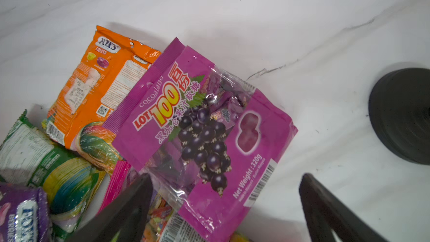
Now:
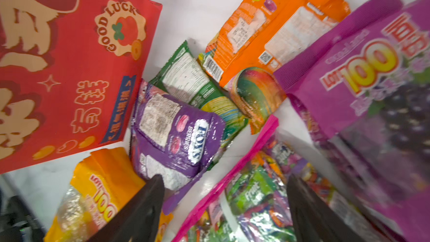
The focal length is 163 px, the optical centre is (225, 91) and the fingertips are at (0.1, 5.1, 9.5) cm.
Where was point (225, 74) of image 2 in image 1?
[67, 137]
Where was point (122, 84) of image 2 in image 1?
out of view
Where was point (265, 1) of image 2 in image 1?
[98, 59]
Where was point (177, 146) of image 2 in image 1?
out of view
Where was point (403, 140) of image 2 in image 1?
[188, 151]
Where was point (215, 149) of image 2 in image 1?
[48, 225]
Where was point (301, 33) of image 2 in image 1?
[131, 82]
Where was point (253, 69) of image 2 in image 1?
[93, 124]
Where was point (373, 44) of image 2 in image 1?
[166, 85]
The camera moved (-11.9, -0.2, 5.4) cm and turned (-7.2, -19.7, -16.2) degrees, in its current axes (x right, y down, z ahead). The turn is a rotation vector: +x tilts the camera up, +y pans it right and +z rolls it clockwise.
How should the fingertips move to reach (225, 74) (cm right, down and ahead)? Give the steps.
Match in image 1: (67, 137)
Lens distortion: small
Corrected for the turn = (67, 137) rotated by (7.2, 19.7, 16.2) degrees = (149, 80)
Parallax in x = 149 - 225 = -76 px
Pixels from centre = 149 - 225 = -76 px
Depth = (focal length · move right - pixels from centre · move ahead) / parallax = (163 · (-11.9) - (-76) · 5.4) / (-76) = (-1939.7 - (-410.4)) / (-76) = -1529.3 / (-76) = 20.1 cm
Right of the camera ≈ 0.0 cm
Down from the camera ≈ -1.9 cm
Offset = (right, down, depth) - fingertips = (0.0, -1.9, 20.1) - (0.1, 5.1, 9.5) = (-0.1, -7.0, 10.6) cm
Would the fingertips close on that exact spot? no
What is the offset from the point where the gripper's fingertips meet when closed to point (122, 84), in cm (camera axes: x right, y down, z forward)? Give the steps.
Match in image 1: out of view, so can't triangulate
Depth ≈ 22.4 cm
Right of the camera ≈ -14.0 cm
Down from the camera ≈ -0.9 cm
Offset = (right, down, depth) - fingertips = (-14.0, -0.9, 22.4) - (0.1, 5.1, 9.5) = (-14.1, -6.0, 12.9) cm
Would the fingertips close on that exact spot? no
